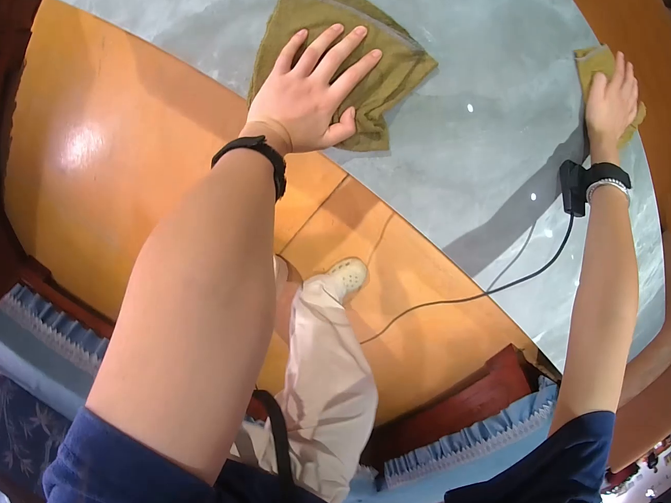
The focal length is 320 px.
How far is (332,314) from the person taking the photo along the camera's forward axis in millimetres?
886

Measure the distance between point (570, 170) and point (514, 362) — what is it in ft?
3.999

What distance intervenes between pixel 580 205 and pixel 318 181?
2.057ft

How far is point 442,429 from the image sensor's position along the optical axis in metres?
1.321

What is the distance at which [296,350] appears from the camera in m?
0.826

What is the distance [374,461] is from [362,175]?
161.3 centimetres

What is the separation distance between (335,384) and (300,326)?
0.845 feet

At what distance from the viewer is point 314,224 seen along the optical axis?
0.912 m

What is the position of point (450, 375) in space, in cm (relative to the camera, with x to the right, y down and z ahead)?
(56.2, 59.4, 139.4)

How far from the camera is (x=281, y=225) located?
89.9 centimetres

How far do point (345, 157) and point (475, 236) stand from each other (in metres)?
0.210

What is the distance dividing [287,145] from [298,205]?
55.9 centimetres

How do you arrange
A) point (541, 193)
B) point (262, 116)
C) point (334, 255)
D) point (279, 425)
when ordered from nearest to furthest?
1. point (262, 116)
2. point (541, 193)
3. point (279, 425)
4. point (334, 255)

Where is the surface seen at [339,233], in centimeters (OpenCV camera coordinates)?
(1.1, -5.2, 93.1)

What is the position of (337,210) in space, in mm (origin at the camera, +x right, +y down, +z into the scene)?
(7, -114, 885)

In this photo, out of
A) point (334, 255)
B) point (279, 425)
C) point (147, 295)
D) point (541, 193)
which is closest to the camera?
point (147, 295)

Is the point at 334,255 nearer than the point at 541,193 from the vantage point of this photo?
No

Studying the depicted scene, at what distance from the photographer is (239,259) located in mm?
128

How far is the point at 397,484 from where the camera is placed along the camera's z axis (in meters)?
1.262

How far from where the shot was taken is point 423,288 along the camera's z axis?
106.2 cm

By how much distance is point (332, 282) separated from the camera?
95.7 centimetres

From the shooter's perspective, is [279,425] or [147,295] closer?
[147,295]

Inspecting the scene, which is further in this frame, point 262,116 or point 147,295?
point 262,116
